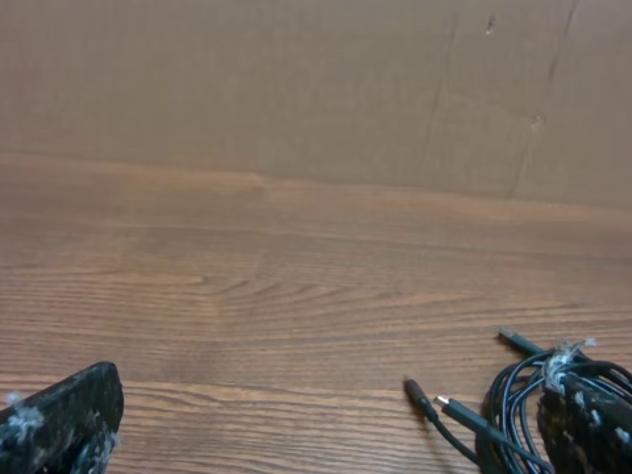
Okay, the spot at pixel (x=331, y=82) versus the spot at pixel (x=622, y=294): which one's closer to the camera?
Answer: The spot at pixel (x=622, y=294) is closer.
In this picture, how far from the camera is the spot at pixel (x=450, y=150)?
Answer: About 59.6 cm from the camera.
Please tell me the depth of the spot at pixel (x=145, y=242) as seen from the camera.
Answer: Looks like 43.9 cm.
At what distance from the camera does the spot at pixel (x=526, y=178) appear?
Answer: Around 61.6 cm.
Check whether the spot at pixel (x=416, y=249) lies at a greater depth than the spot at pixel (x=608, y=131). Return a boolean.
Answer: false
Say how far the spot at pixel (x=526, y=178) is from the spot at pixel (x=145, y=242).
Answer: approx 52.2 cm
